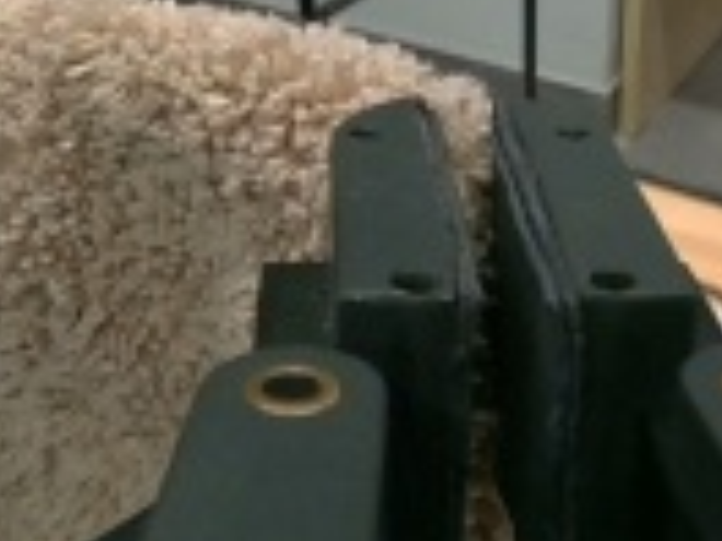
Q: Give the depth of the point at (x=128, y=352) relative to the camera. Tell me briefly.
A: 0.150 m from the camera.
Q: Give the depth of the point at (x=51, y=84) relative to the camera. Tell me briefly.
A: 0.152 m from the camera.
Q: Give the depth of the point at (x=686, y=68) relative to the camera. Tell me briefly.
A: 1.823 m from the camera.
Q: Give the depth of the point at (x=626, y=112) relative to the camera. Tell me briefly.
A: 1.685 m from the camera.
